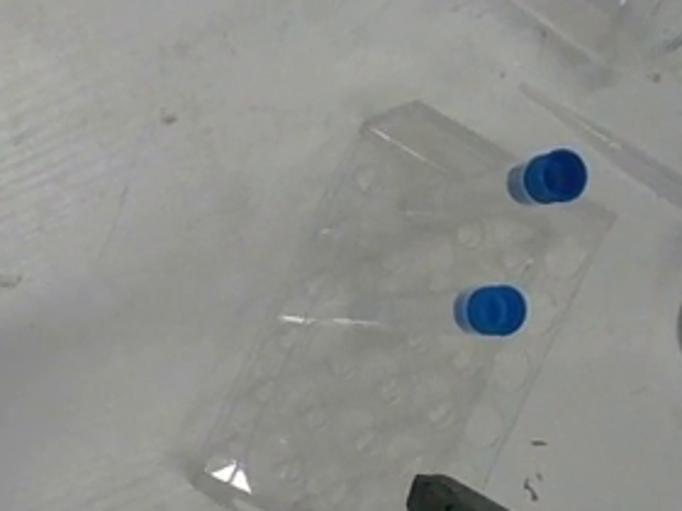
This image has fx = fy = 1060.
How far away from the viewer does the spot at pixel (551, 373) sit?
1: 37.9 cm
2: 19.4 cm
1
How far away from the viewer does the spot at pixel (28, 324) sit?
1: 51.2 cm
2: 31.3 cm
2
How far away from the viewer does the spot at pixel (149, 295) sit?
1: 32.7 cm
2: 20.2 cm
1
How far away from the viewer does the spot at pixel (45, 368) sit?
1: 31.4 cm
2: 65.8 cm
1
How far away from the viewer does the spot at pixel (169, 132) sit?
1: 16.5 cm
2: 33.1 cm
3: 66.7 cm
2
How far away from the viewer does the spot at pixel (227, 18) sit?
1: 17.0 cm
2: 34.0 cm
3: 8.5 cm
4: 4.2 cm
2
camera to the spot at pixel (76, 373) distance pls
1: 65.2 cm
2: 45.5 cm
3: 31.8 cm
3
